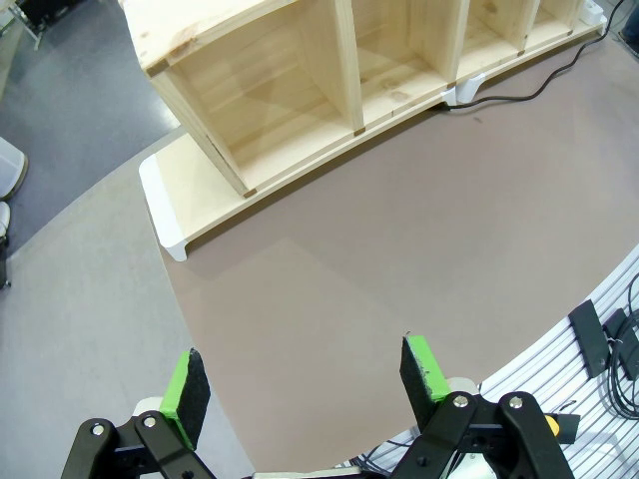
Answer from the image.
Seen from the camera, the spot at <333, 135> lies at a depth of 20.8 inches.
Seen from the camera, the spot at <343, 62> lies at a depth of 15.8 inches.
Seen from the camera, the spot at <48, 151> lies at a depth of 72.0 inches.
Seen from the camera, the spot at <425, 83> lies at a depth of 21.0 inches.
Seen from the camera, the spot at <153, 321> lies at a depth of 49.5 inches.
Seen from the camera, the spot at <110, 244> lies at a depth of 54.9 inches.
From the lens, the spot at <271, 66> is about 21.9 inches away.
